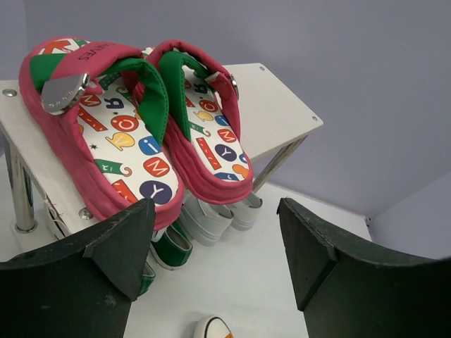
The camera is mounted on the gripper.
Prompt: quick one: x, y, z of the flip-flop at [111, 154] from the camera in metres? axes x forward, y left, z up.
Response: (0.231, 0.097, 0.015)

